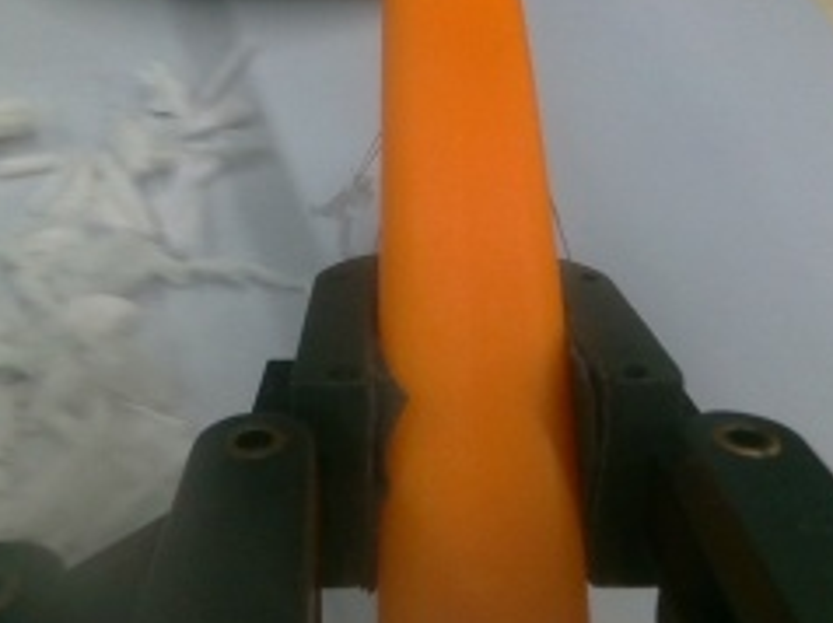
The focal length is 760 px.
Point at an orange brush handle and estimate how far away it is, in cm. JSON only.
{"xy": [481, 586], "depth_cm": 7.4}
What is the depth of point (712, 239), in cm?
23.3
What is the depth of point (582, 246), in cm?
22.4
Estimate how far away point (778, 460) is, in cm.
6.6
